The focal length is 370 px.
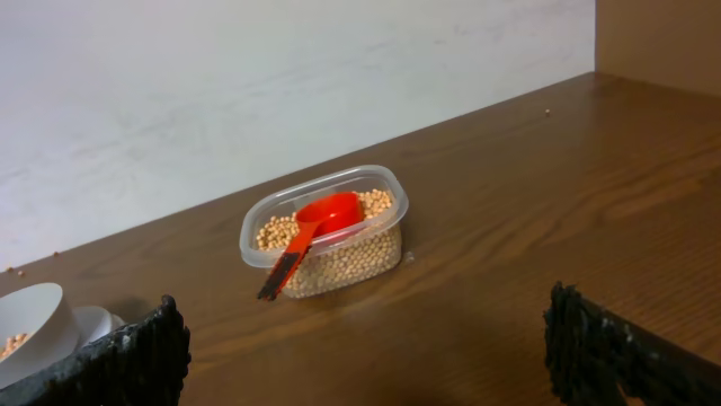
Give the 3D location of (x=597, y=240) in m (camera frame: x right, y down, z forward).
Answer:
(0.210, 0.035, 0.317)

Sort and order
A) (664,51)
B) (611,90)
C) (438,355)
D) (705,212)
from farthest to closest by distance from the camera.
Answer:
1. (611,90)
2. (664,51)
3. (705,212)
4. (438,355)

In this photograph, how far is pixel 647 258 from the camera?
0.942ft

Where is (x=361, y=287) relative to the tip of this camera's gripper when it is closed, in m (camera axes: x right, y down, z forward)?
(0.004, 0.047, 0.254)

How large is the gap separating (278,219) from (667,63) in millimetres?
575

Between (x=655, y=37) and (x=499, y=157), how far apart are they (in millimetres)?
296

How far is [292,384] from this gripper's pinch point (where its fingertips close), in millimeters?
219

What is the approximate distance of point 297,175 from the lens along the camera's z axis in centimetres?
60.5

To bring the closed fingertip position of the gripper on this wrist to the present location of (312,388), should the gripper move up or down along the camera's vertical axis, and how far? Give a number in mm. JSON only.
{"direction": "down", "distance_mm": 106}

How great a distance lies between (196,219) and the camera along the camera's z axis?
568 mm

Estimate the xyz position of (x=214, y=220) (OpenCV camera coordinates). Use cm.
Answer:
(-21.5, 2.9, 55.1)

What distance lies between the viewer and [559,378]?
0.08m

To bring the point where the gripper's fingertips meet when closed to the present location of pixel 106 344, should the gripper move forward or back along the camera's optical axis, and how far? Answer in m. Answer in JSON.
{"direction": "back", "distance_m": 0.021}

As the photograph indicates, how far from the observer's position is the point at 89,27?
47.7 cm

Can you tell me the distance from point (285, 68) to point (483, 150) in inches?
12.31

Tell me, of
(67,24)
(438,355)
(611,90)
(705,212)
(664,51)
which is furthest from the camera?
(611,90)

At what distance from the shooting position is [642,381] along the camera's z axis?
2.37 inches

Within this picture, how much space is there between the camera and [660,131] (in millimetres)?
430

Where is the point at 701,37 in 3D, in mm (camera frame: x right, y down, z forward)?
(436, -207, 460)

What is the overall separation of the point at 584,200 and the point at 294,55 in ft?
1.39

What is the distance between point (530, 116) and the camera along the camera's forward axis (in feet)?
1.83

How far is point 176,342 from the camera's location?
3.62 inches

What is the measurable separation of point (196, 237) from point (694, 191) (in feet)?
1.89

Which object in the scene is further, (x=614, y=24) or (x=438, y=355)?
(x=614, y=24)

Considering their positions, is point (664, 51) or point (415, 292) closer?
point (415, 292)

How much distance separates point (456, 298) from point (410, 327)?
0.05 metres

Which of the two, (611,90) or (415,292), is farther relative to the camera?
(611,90)
